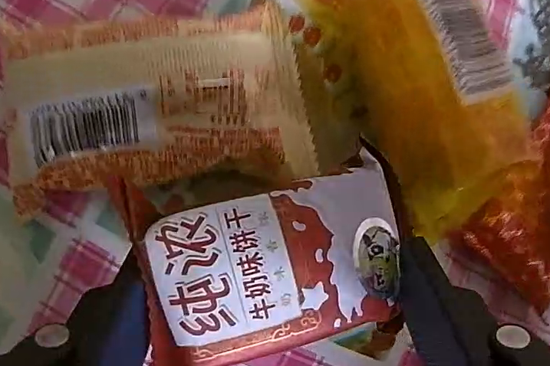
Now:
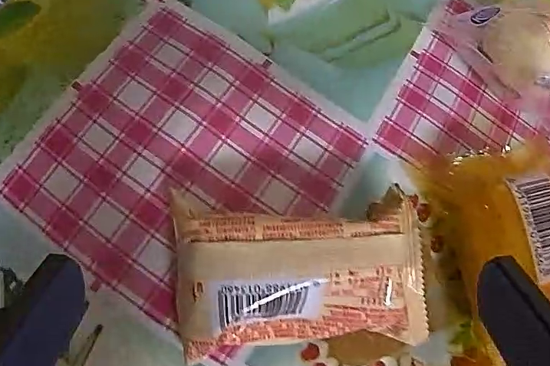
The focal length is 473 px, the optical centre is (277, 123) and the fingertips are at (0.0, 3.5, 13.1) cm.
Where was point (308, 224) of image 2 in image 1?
[136, 23]
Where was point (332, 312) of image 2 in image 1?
[177, 138]
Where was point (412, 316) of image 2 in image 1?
[289, 145]
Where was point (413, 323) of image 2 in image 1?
[293, 155]
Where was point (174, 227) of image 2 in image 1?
[2, 60]
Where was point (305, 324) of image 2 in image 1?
[147, 157]
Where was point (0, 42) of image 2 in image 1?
out of view
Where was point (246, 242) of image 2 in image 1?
[61, 52]
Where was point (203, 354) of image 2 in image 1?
[32, 205]
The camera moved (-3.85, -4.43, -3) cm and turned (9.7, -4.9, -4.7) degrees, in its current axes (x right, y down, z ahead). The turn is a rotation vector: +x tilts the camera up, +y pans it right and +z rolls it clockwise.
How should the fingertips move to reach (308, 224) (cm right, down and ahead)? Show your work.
Match in image 1: (136, 23)
Lens distortion: small
Corrected for the turn = (136, 23) rotated by (-9.7, 4.9, 4.7) degrees = (187, 97)
Parallax in y = 97 - 224 = -127 px
Pixels from centre = 97 - 123 = -26 px
Depth = (focal length * move down - pixels from centre * move ahead) / parallax = (473 * (-4.43) - (-26) * (-3)) / (-127) = (-2095.39 - 78) / (-127) = -2173.39 / (-127) = 17.1 cm
Right of the camera = (x - centre x) * depth / focal length = (308 - 277) * 17.1 / 473 = 1.1 cm
Down from the camera = (y - centre y) * depth / focal length = (224 - 123) * 17.1 / 473 = 3.7 cm
Offset = (right, down, depth) - fingertips = (1.1, 3.7, 17.1) - (0.0, 3.5, 13.1) = (1.1, 0.2, 4.0) cm
Between the fingers? no
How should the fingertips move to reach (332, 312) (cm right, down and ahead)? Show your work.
Match in image 1: (177, 138)
Lens distortion: large, but it has little effect on this depth
Corrected for the turn = (177, 138) rotated by (-9.7, 4.9, 4.7) degrees = (213, 212)
Parallax in x = 213 - 332 = -119 px
Pixels from centre = 213 - 277 = -64 px
Depth = (focal length * move right - pixels from centre * move ahead) / parallax = (473 * (-3.85) - (-64) * (-3)) / (-119) = (-1821.05 - 192) / (-119) = -2013.05 / (-119) = 16.9 cm
Right of the camera ≈ 2.1 cm
Down from the camera ≈ 7.2 cm
Offset = (right, down, depth) - fingertips = (2.1, 7.2, 16.9) - (0.0, 3.5, 13.1) = (2.1, 3.7, 3.8) cm
Between the fingers? no
